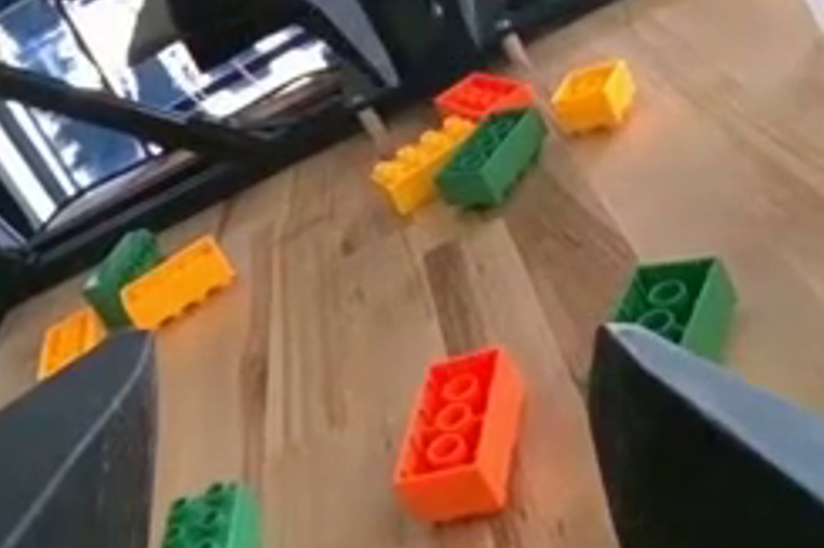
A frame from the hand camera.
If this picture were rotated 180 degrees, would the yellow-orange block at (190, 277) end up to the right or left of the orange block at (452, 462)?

Right

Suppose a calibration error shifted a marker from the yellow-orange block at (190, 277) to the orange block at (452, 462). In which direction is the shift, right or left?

Right

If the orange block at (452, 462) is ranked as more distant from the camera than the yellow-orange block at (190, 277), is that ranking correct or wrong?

Wrong

